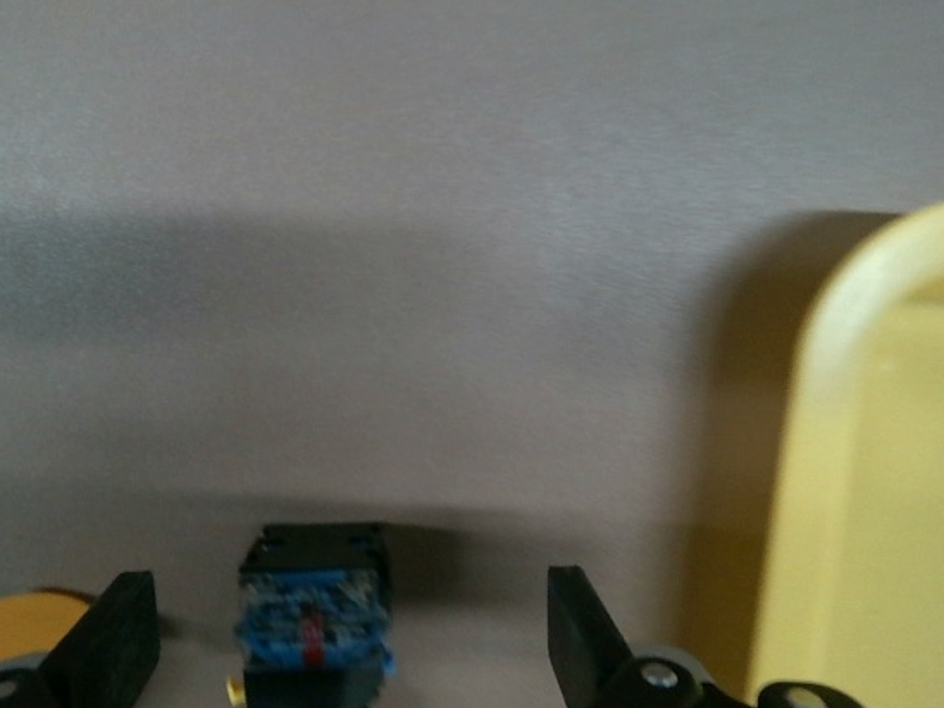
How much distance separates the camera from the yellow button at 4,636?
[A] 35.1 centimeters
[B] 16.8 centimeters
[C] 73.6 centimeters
B
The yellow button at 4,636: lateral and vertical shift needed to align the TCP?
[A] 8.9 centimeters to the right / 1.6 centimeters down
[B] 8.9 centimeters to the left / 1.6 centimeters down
B
